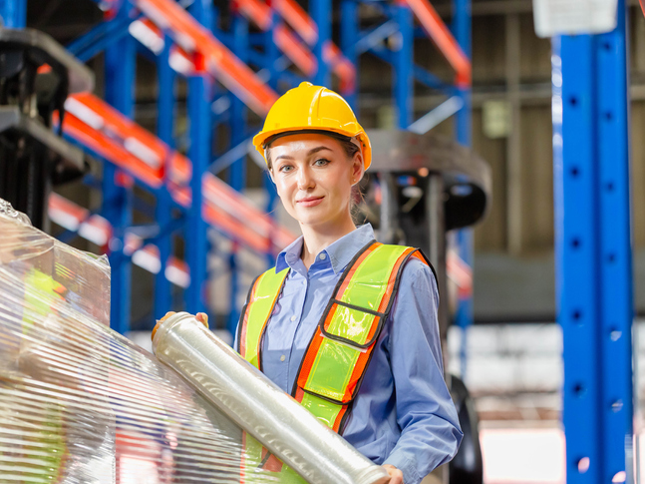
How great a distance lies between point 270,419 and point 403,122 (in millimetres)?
8746

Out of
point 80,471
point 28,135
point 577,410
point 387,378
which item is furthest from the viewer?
point 28,135

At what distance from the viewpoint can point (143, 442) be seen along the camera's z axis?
1.57m

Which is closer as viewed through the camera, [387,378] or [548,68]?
[387,378]

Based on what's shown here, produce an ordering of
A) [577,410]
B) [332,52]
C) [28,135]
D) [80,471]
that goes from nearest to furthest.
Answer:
[80,471] < [577,410] < [28,135] < [332,52]

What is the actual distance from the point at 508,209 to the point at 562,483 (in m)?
12.4

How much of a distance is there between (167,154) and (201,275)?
1.55 metres

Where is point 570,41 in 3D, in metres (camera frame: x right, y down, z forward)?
(0.93, -0.75, 3.07)

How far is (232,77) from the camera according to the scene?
27.0ft

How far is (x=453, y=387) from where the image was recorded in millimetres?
3960

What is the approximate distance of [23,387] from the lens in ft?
4.53

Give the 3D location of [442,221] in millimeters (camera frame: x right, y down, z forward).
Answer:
(603, -105, 4118)

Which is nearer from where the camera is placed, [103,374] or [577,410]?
[103,374]

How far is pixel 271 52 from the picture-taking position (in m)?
10.3

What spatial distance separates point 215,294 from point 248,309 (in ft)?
54.0

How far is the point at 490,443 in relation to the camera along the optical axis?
33.3 feet

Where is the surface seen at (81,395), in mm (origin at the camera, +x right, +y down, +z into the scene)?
(-444, 282, 1494)

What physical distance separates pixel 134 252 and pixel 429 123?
707 cm

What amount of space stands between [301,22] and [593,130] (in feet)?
28.4

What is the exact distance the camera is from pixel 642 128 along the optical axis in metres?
18.9

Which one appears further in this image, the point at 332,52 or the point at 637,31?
the point at 637,31

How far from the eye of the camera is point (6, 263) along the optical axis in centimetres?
143

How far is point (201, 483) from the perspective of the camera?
1578mm
